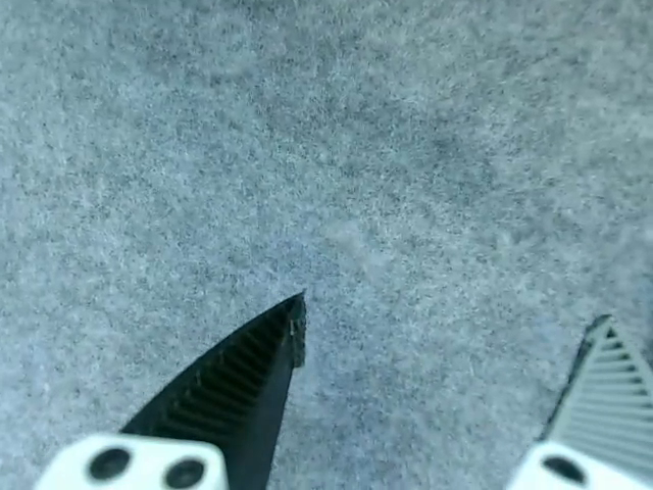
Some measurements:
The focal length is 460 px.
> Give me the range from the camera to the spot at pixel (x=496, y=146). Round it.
15 cm
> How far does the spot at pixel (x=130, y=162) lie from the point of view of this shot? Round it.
18 cm
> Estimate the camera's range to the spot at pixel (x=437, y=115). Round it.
16 cm
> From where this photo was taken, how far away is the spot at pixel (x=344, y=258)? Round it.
17 cm
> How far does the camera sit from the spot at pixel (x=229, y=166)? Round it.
17 cm
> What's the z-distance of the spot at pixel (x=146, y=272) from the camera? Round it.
18 cm
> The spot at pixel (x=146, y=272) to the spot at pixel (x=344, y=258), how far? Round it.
8 cm
